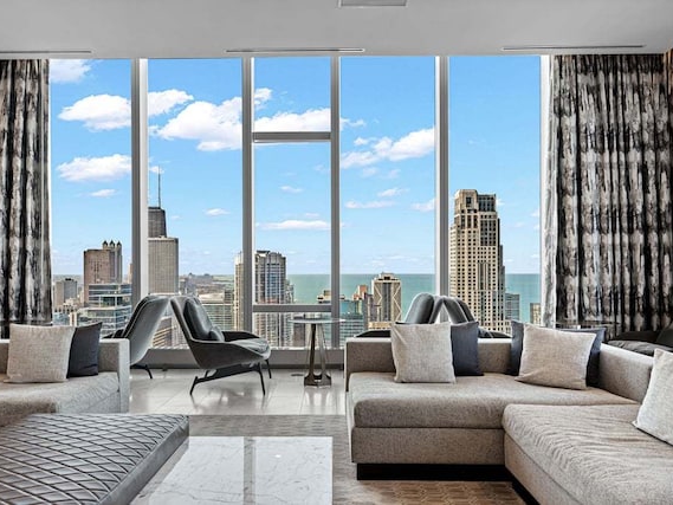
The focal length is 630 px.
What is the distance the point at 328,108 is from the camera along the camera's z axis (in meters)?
6.68

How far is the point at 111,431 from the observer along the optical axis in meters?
2.59

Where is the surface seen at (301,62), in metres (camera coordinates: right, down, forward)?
(-0.38, -2.02, 6.69)

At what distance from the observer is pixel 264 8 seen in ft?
14.9

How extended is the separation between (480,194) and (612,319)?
5.83 feet

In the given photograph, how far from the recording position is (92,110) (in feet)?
22.0

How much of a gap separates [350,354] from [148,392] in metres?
2.12

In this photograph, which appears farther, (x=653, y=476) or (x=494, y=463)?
(x=494, y=463)

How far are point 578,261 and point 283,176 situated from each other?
3.10m

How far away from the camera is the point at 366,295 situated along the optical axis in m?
6.70

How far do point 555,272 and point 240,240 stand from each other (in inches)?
126

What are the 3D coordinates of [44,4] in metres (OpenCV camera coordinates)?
(-2.06, -1.75, 4.41)

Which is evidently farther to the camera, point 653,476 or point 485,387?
point 485,387

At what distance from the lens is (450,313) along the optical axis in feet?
17.1

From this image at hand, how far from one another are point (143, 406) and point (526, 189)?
14.2 ft

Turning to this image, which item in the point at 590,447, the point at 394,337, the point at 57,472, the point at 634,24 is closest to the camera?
the point at 57,472

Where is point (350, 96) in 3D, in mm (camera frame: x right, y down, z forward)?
(150, -1653, 6680)

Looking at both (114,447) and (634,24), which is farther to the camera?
(634,24)

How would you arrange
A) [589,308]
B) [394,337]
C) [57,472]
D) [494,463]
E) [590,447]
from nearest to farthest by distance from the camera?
[57,472] < [590,447] < [494,463] < [394,337] < [589,308]

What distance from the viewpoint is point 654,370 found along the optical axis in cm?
294

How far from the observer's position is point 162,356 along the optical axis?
652 centimetres

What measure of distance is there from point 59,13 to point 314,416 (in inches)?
137

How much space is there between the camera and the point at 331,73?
663 centimetres
